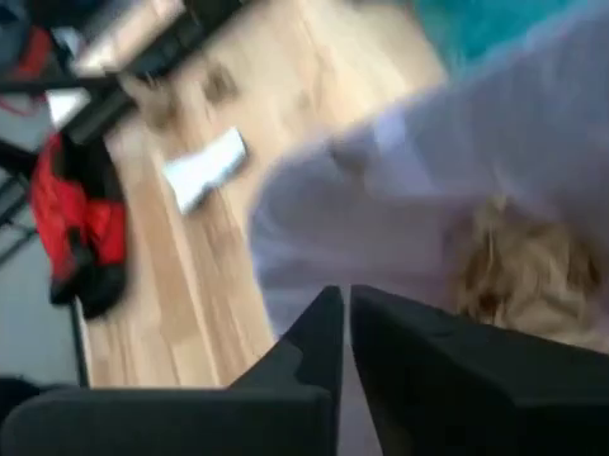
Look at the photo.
1. Could you tell me how far apart the surface at x=296, y=286 and the surface at x=9, y=189 really are in centimeters?
~74cm
2. How do the surface at x=296, y=286 and the surface at x=98, y=184 compare, which is closer to the camera?
The surface at x=296, y=286
3. How far away does the surface at x=514, y=60 sit from the point where this was shot in centimeters?
~11cm
4. Would the surface at x=278, y=212 be more than 30cm from the camera in this shot?
Nope
5. Where along the depth axis is the surface at x=305, y=42, counting from the camera in centimeters?
~47cm
6. Estimate the camera's range to the surface at x=9, y=189. I need it in centimeters.
~69cm
